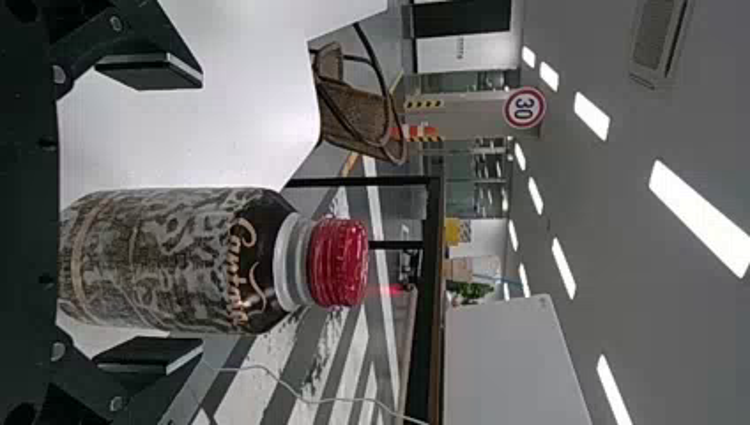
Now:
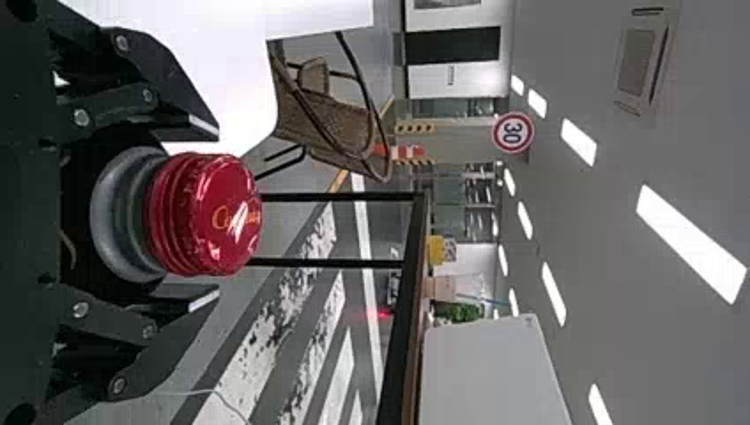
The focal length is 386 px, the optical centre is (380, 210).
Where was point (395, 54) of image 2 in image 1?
[404, 27]
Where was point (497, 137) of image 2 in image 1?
[508, 112]
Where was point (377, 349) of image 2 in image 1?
[390, 324]
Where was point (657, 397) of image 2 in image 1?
[664, 367]
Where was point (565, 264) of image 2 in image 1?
[575, 240]
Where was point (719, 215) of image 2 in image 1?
[732, 190]
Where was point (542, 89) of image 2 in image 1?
[554, 61]
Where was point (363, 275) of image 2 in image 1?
[376, 255]
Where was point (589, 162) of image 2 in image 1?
[602, 136]
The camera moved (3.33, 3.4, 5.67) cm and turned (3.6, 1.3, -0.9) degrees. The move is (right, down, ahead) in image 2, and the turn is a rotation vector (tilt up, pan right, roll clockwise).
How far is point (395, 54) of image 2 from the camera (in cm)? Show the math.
Match in image 1: (404, 27)
Lens distortion: small
Without the rotation = (404, 27) rotated by (-3.6, -1.3, 0.9) degrees = (397, 56)
Disparity in x = 397 − 395 = 2 px, too small to triangulate
Estimated depth ≈ 928.9 cm
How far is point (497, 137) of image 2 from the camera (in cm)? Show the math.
Match in image 1: (508, 112)
Lens distortion: small
Without the rotation = (508, 112) rotated by (-3.6, -1.3, 0.9) degrees = (498, 140)
Disparity in y = 140 − 137 = 3 px, too small to triangulate
Estimated depth ≈ 434.4 cm
